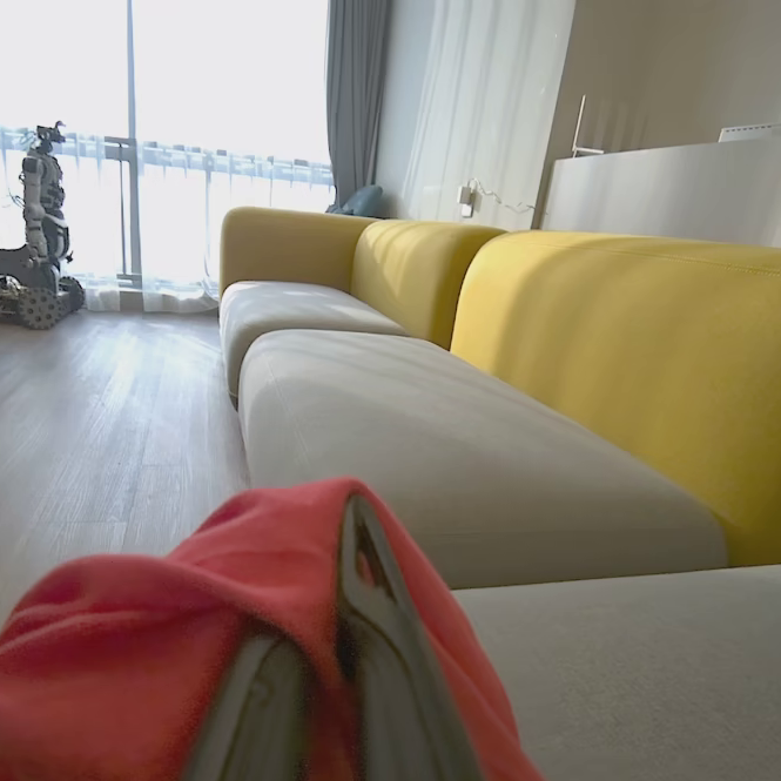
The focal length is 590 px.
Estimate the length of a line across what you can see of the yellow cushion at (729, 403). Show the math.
Physical size: about 38.5 cm
Endpoints: (717, 516), (747, 247)
Apparent size = sqrt((747 - 717)^2 + (516 - 247)^2) = 271 px
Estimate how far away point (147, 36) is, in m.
3.286
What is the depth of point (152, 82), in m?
3.369
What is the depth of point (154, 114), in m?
3.423
